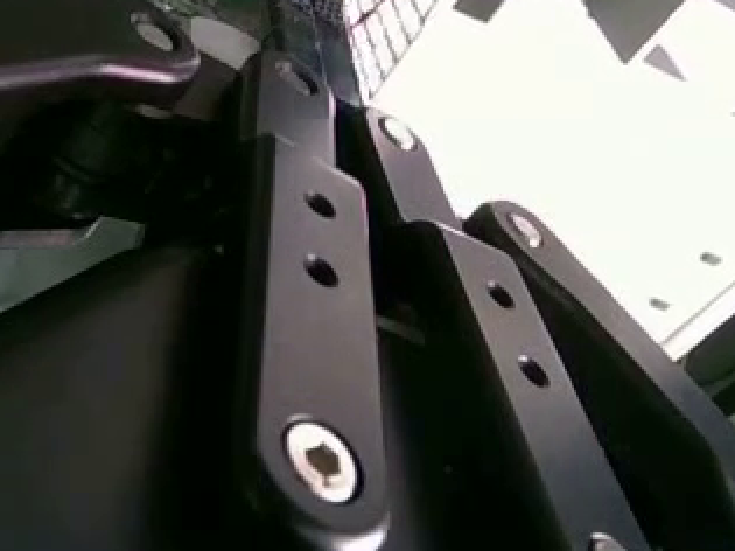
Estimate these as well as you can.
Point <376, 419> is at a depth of 7.9 cm.
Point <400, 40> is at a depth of 20.9 cm.
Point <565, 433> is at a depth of 9.3 cm.
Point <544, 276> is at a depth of 12.6 cm.
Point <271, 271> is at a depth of 8.6 cm.
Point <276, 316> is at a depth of 8.1 cm.
